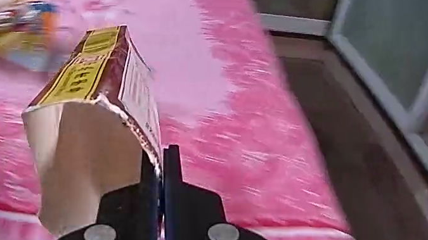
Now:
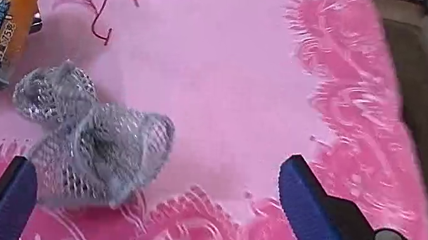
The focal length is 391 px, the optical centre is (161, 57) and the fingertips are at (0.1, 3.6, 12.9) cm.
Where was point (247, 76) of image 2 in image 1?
[182, 64]
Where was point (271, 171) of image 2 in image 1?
[204, 105]
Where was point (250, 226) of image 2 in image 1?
[198, 129]
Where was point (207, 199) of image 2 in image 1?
[170, 118]
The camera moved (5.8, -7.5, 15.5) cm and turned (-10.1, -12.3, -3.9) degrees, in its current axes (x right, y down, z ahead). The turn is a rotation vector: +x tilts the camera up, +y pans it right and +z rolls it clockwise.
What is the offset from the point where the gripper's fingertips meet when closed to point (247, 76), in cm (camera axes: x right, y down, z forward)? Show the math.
Match in image 1: (182, 64)
Lens distortion: small
Without the rotation = (182, 64) rotated by (10.1, 12.3, 3.9) degrees = (271, -2)
Parallax in y = -2 - 76 = -78 px
Pixels from centre = -2 - 57 = -59 px
Depth = (focal length * move down - pixels from centre * move ahead) / parallax = (391 * (-7.5) - (-59) * 15.5) / (-78) = (-2932.5 - (-914.5)) / (-78) = -2018 / (-78) = 25.9 cm
Right of the camera = (x - centre x) * depth / focal length = (247 - 161) * 25.9 / 391 = 5.7 cm
Down from the camera = (y - centre y) * depth / focal length = (76 - 57) * 25.9 / 391 = 1.3 cm
From the fingertips = (right, down, depth) - fingertips = (5.7, 1.3, 25.9) - (0.1, 3.6, 12.9) = (5.6, -2.3, 13.0) cm
Would the fingertips close on that exact spot? no
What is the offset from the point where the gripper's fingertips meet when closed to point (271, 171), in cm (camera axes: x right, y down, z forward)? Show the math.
Match in image 1: (204, 105)
Lens distortion: noticeable, but triangulation still works here
Without the rotation = (204, 105) rotated by (10.1, 12.3, 3.9) degrees = (291, 42)
Parallax in y = 42 - 171 = -129 px
Pixels from centre = 42 - 57 = -15 px
Depth = (focal length * move down - pixels from centre * move ahead) / parallax = (391 * (-7.5) - (-15) * 15.5) / (-129) = (-2932.5 - (-232.5)) / (-129) = -2700 / (-129) = 20.9 cm
Right of the camera ≈ 6.2 cm
Down from the camera ≈ 6.5 cm
From the fingertips = (right, down, depth) - fingertips = (6.2, 6.5, 20.9) - (0.1, 3.6, 12.9) = (6.1, 2.9, 8.0) cm
Would the fingertips close on that exact spot? no
